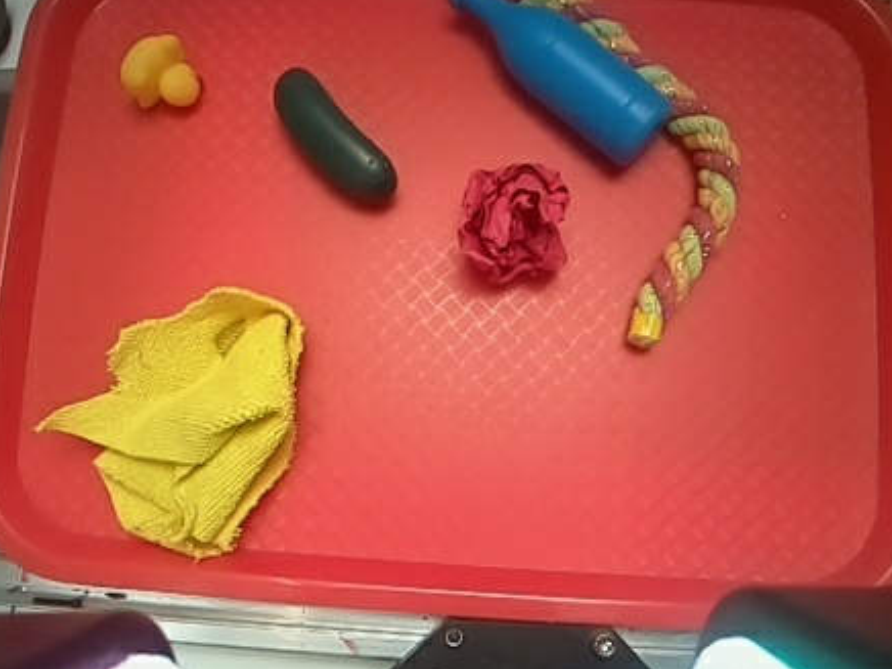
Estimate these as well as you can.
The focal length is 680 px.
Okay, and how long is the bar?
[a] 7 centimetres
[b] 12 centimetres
a
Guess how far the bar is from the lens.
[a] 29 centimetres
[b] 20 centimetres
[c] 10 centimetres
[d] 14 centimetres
a
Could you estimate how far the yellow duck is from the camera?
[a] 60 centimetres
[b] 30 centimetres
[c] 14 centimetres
b
